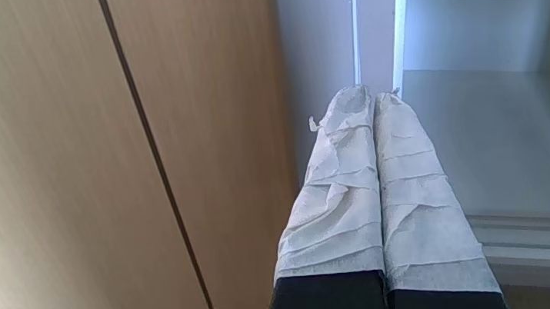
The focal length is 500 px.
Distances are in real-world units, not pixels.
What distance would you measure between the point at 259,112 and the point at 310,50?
184mm

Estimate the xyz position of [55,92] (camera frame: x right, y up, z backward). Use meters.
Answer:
(-0.208, 0.060, -0.498)

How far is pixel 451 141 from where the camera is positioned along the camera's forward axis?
1064mm

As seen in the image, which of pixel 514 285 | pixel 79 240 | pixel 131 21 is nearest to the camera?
pixel 131 21

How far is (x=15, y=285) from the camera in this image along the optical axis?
748 millimetres

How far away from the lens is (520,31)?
3.853 ft

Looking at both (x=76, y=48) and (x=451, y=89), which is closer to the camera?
(x=76, y=48)

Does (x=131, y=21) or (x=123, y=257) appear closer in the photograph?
(x=131, y=21)

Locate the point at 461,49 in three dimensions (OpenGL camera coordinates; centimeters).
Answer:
(47.2, 26.3, -121.7)

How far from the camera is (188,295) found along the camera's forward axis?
705mm

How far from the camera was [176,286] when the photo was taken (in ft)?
2.27

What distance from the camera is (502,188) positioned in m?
0.96

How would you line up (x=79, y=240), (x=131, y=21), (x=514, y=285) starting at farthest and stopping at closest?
(x=514, y=285) → (x=79, y=240) → (x=131, y=21)

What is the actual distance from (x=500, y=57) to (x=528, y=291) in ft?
2.02

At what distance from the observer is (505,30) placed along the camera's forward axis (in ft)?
3.87

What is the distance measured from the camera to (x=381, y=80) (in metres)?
0.56

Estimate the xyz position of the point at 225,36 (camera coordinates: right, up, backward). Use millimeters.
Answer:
(-41, 101, -432)

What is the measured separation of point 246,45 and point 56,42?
171 mm

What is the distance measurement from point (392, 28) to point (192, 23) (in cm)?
21.9

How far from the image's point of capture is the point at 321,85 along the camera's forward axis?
65.8 cm

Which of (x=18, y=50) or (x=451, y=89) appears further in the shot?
(x=451, y=89)

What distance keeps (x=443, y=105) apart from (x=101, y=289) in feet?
2.71

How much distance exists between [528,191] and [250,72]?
0.73 meters
